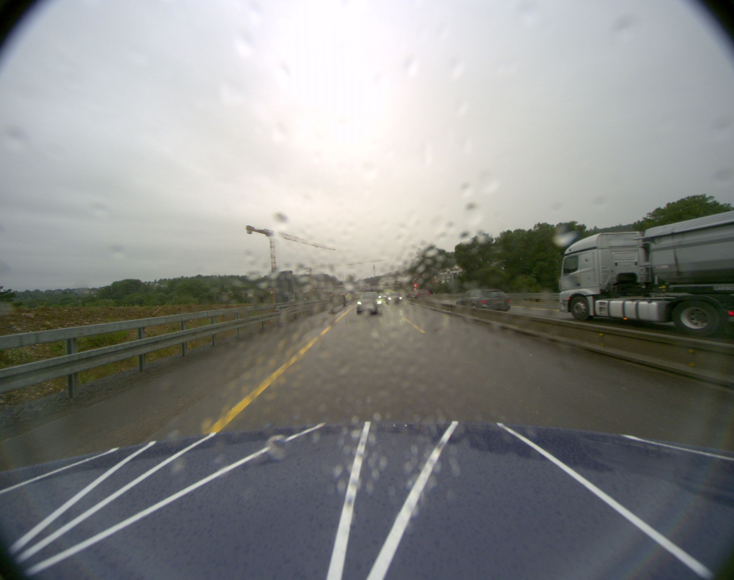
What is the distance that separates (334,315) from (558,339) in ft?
46.1

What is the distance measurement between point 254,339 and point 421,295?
78.7 ft

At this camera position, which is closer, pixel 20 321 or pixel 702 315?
pixel 702 315

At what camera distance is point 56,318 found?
10.6 meters

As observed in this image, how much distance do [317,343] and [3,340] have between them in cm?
1010

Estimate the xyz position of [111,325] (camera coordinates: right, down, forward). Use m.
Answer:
(-11.14, 1.43, 11.18)

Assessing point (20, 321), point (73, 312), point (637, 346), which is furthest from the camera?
point (73, 312)

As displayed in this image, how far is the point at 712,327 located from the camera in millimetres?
6803

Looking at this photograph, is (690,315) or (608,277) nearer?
(690,315)

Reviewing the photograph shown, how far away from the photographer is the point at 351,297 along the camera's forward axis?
163ft

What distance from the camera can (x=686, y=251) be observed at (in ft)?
24.0

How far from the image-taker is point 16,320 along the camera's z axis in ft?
30.5

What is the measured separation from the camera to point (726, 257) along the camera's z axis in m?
6.52

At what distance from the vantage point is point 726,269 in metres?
6.55

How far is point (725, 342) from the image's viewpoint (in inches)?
257

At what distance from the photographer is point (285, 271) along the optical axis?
16341mm

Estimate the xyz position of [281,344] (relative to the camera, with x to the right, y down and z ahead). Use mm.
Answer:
(-2915, 1724, 8659)

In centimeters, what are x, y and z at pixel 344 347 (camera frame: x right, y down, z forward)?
(-72, 163, 767)

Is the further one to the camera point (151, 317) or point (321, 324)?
point (151, 317)

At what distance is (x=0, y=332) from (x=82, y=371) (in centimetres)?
852

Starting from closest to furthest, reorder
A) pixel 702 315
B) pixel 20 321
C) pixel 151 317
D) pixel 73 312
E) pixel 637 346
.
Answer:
pixel 637 346 → pixel 702 315 → pixel 20 321 → pixel 73 312 → pixel 151 317

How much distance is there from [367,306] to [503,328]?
30.6 feet

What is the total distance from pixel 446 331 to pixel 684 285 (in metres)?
7.22
